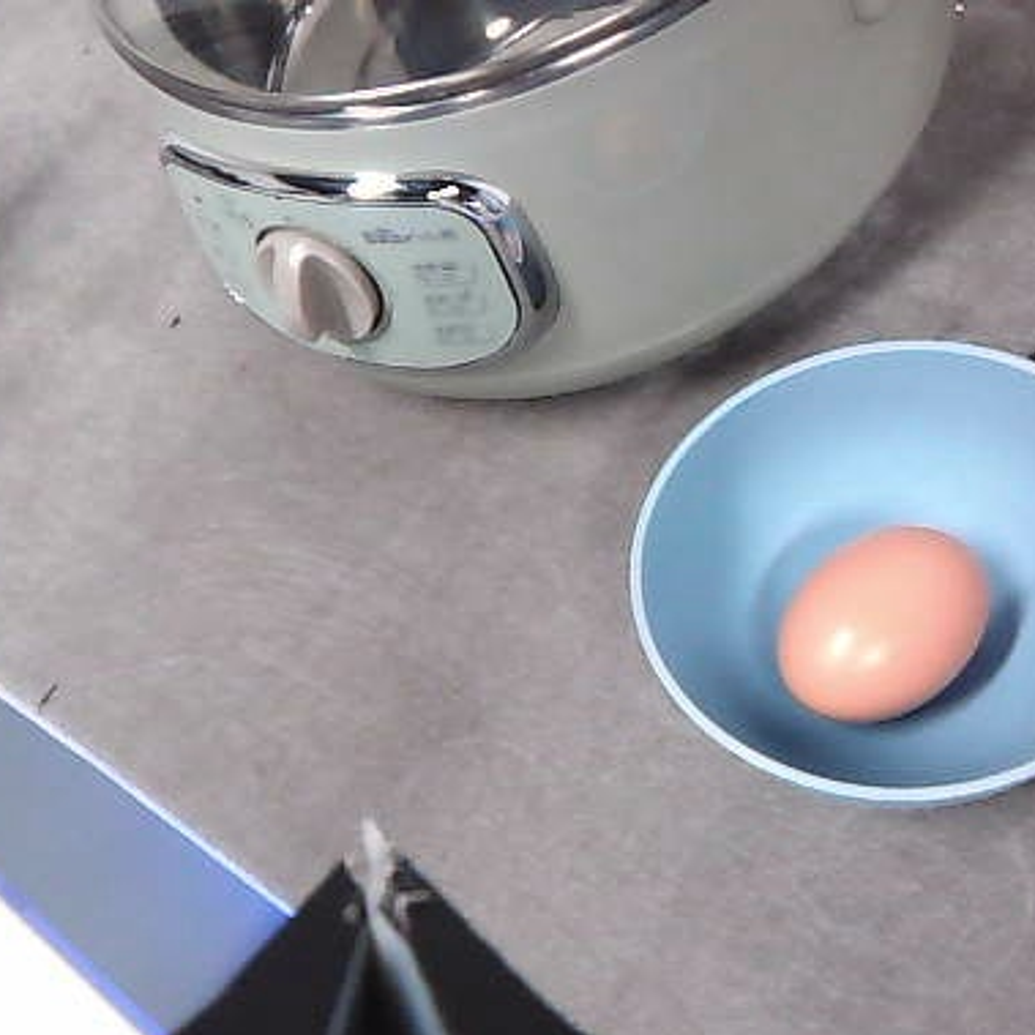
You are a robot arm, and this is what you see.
The egg @ <880, 624> measures 2.2 inches across.
The camera sees the plate @ <711, 547> at a depth of 13.2 inches.
The plate @ <711, 547> and the steamer @ <629, 192> are 3.7 inches apart.
